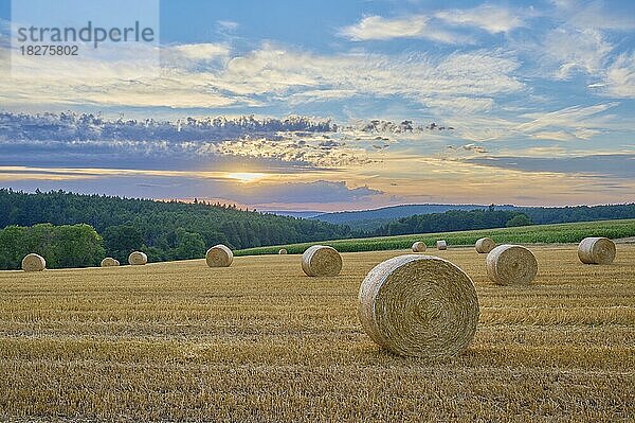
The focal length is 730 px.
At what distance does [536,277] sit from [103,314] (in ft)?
42.0

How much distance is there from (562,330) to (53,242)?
174 ft

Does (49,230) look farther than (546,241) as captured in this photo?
Yes

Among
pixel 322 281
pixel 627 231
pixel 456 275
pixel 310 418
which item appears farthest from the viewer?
pixel 627 231

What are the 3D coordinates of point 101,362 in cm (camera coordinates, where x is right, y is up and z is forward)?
(-290, -201, 982)

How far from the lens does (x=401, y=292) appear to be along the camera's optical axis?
10.8 m

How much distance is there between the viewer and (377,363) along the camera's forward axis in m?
9.67

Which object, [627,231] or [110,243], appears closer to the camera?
[627,231]

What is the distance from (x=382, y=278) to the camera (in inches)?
431

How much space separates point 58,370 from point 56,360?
0.80 metres

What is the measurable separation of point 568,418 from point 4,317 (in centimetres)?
1123

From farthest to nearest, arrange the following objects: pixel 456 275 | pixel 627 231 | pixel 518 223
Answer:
pixel 518 223, pixel 627 231, pixel 456 275

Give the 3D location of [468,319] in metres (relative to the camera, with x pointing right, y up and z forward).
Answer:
(2.17, -1.55, 10.53)

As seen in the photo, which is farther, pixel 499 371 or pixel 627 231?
pixel 627 231

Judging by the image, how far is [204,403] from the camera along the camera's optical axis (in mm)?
7762

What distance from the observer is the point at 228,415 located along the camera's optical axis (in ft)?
24.3

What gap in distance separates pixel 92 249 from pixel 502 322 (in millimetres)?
49805

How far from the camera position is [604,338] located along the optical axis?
36.4ft

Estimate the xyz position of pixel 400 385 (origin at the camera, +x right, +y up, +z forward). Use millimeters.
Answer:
(944, -1973, 8336)

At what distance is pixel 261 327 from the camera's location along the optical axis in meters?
12.5

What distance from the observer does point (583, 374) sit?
8711 mm

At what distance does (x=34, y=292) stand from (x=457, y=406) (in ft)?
50.8

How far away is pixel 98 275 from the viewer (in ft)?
92.6
